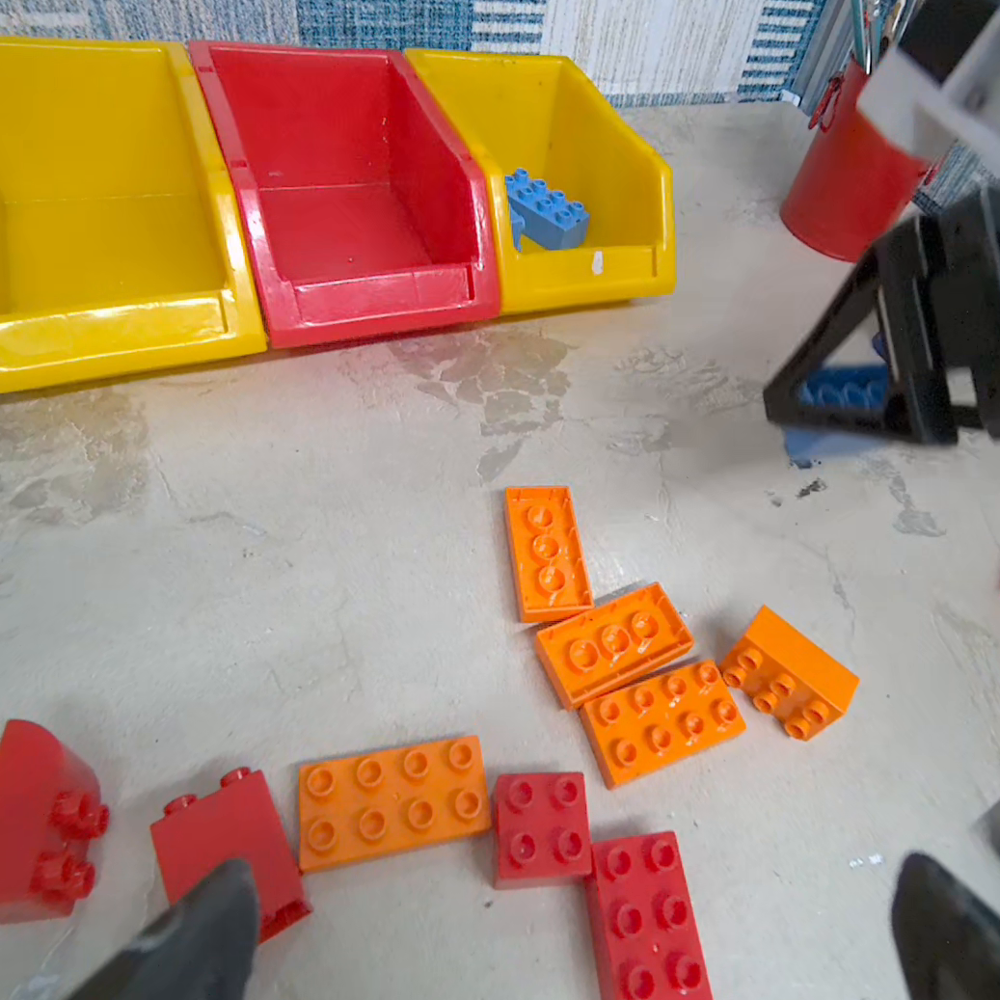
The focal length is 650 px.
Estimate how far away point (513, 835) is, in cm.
22.1
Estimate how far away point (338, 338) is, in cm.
32.7
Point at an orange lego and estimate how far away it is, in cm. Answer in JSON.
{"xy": [393, 799], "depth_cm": 22.8}
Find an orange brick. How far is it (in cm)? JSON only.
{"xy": [663, 718], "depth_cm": 26.7}
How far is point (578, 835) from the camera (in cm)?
22.1
